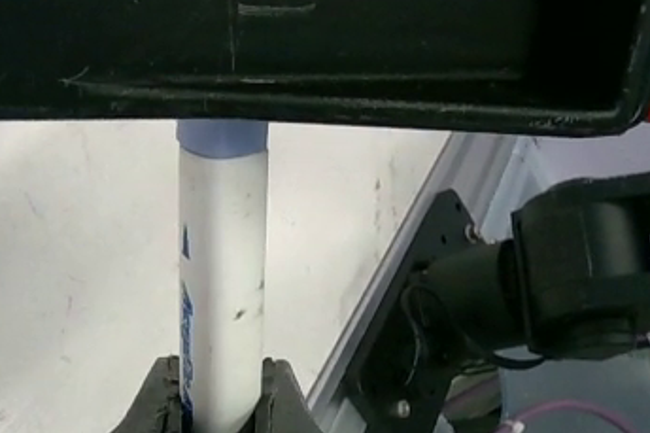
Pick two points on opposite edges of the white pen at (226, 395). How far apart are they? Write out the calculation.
Actual size ≈ 1.1 cm
Opposite edges: (182, 395), (259, 395)
Size in the image = 259 - 182 = 77 px
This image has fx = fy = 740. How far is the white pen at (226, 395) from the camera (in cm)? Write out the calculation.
Distance from the camera = focal length × actual size / size in the image = 740 × 1.1 / 77 = 10.6 cm
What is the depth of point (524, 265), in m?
0.379
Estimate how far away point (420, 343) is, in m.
0.422
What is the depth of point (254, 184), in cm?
9.8
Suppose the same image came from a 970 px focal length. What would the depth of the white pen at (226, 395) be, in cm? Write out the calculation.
Distance from the camera = focal length × actual size / size in the image = 970 × 1.1 / 77 = 13.9 cm
